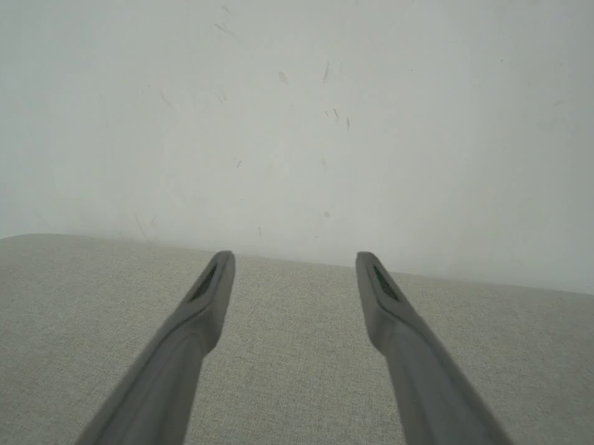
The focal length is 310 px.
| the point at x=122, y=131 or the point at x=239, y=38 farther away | the point at x=122, y=131 |
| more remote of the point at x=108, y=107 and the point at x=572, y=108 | the point at x=108, y=107 |
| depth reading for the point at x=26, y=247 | 49 cm |
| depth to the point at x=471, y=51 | 38 cm |
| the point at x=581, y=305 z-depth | 38 cm |
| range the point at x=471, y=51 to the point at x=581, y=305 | 36 cm |
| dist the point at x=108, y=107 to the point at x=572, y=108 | 70 cm |
